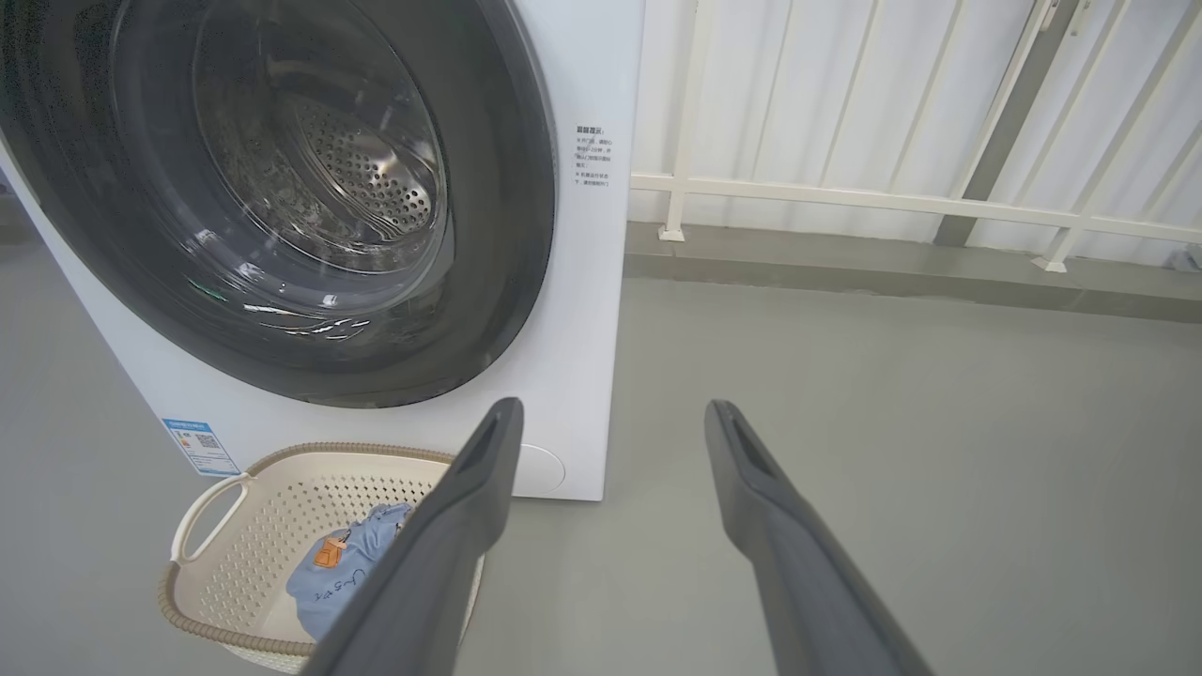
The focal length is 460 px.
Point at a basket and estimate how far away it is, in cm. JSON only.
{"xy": [315, 486], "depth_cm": 58.5}
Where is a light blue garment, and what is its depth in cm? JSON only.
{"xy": [319, 585], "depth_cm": 46.8}
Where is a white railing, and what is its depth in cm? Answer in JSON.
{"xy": [1074, 222], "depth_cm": 120.9}
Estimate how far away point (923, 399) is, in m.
0.903
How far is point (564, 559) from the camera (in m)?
0.609
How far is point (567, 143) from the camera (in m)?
0.375
